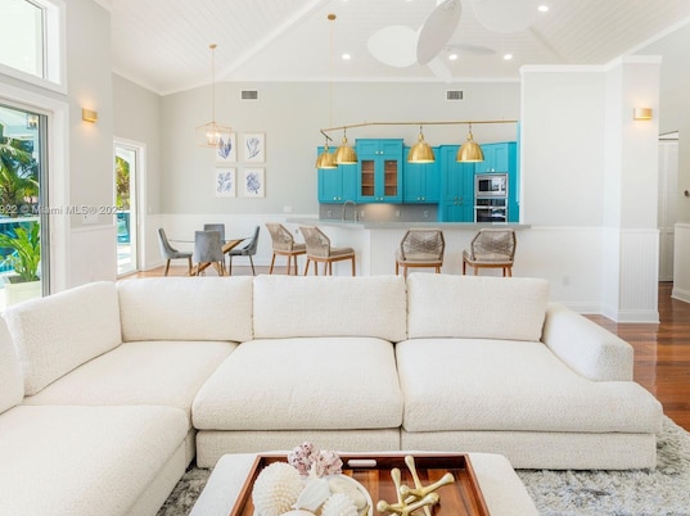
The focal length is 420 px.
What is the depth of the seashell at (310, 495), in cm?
103.6
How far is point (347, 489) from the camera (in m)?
1.103
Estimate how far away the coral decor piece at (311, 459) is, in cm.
113.1
